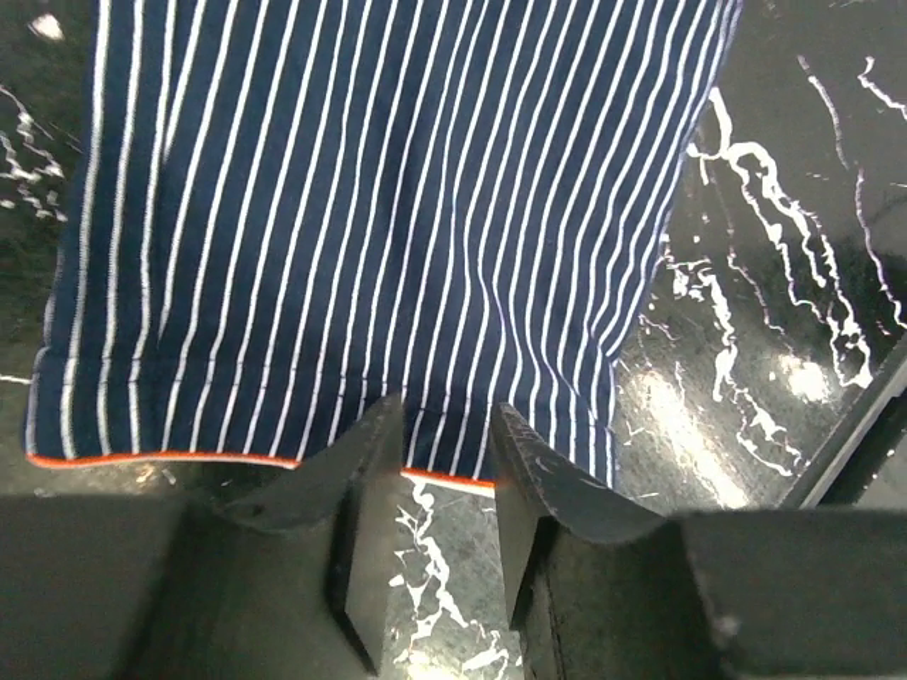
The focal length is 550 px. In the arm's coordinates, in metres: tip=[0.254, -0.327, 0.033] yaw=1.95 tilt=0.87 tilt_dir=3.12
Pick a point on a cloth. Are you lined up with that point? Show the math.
Cloth: at (345, 204)
Spot straight below the gripper: (438, 411)
Gap right in the image: about -0.025 m
Gap up in the image: about 0.055 m
Image right, in the arm's axes = (cos(yaw), sin(yaw)) = (cos(1.95), sin(1.95)) = (-0.370, 0.929)
Image up, in the arm's axes = (-sin(yaw), cos(yaw)) = (-0.929, -0.370)
Move = gap right * image right + gap up * image up = -0.025 * (-0.370, 0.929) + 0.055 * (-0.929, -0.370) = (-0.042, -0.044) m
New position = tip + move = (0.254, -0.327) + (-0.042, -0.044) = (0.212, -0.371) m
Distance to move = sqrt((-0.042)^2 + (-0.044)^2) = 0.061 m
Lined up (within 0.02 m)? 0.061 >= 0.02, so no
